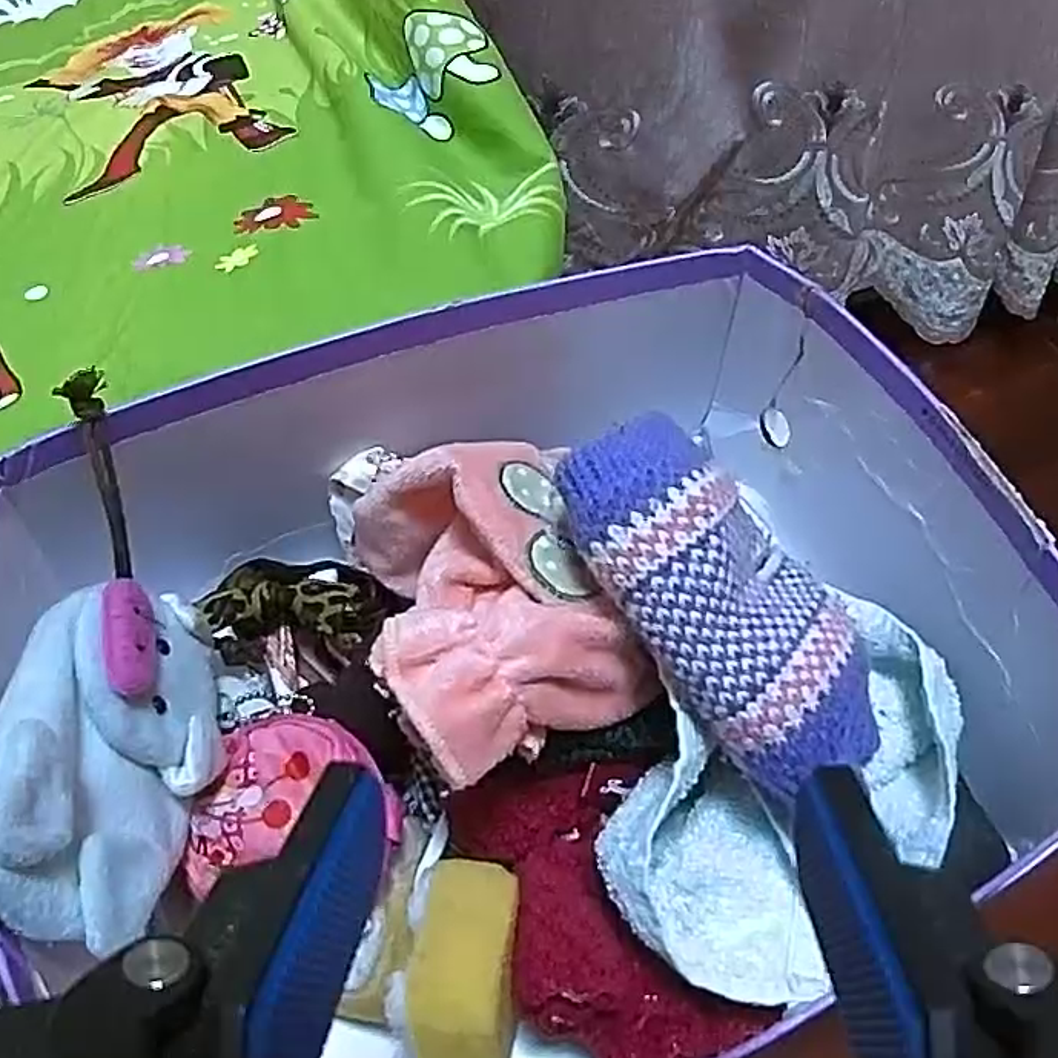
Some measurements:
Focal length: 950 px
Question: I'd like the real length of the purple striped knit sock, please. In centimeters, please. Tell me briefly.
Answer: It's about 11.4 centimetres long.

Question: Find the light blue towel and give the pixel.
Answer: x=733, y=871

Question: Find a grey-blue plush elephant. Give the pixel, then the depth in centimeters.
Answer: x=88, y=763, 21.4 centimetres

